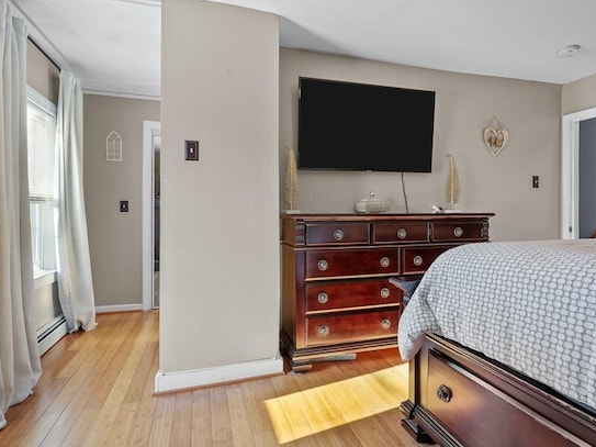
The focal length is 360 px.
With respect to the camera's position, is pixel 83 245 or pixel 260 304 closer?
pixel 260 304

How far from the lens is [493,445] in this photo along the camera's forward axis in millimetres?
1141

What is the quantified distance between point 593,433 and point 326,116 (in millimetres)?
2299

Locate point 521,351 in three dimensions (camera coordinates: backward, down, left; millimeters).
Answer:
(-1008, 365, -636)

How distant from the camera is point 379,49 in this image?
107 inches

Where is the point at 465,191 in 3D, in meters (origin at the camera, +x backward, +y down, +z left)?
(-3.16, -0.28, -1.49)

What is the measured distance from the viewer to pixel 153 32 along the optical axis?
97.9 inches

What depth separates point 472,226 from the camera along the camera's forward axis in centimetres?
261

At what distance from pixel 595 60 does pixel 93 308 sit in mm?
4673

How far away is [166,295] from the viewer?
6.80 ft

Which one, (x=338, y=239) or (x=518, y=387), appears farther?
(x=338, y=239)

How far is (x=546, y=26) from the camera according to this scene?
236cm

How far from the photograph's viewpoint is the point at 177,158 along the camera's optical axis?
6.82 ft

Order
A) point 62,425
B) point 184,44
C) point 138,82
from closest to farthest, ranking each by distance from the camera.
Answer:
1. point 62,425
2. point 184,44
3. point 138,82

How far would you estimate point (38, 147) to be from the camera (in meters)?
2.92

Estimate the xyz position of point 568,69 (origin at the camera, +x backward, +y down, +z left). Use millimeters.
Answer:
(-3048, -1320, -2322)

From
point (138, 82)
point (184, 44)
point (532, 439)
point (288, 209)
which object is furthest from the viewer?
point (138, 82)

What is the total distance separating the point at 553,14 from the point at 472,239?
151 centimetres

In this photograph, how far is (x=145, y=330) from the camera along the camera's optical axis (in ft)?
10.3

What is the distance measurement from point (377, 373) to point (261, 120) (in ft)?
5.66

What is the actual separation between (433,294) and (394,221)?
3.61ft

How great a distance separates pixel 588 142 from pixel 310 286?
3.64m

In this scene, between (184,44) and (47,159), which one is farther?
(47,159)
